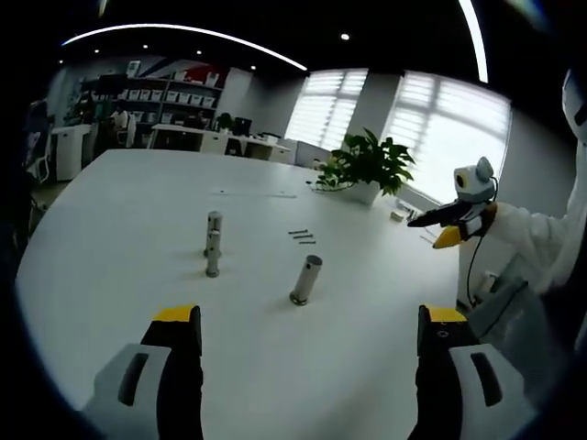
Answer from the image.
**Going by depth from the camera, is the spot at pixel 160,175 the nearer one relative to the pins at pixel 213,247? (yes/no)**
No

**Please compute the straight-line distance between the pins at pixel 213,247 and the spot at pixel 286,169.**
987 mm

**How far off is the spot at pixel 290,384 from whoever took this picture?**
128 mm

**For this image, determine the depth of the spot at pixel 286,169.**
1123 mm

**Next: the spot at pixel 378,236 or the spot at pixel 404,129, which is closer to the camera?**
The spot at pixel 378,236

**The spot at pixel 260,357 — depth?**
146 mm

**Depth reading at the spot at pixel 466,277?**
1685 mm

